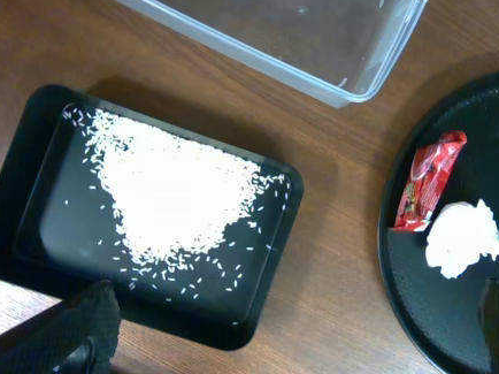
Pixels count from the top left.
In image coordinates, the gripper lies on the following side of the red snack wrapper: left.
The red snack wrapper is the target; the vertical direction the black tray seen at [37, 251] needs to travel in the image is up.
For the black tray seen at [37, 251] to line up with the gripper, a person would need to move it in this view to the right.
